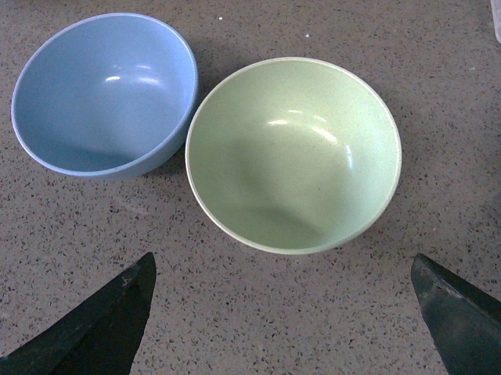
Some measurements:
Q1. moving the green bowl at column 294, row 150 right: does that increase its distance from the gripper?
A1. Yes.

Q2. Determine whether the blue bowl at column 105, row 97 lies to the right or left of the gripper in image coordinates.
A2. Left.

